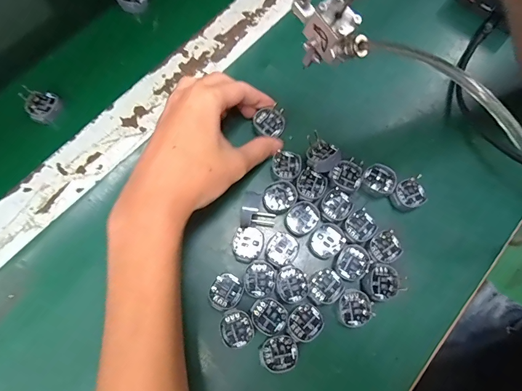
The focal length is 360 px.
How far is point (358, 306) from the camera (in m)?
0.274
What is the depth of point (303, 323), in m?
0.269
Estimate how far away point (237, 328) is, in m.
0.267
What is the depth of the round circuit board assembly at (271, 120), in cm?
31.9
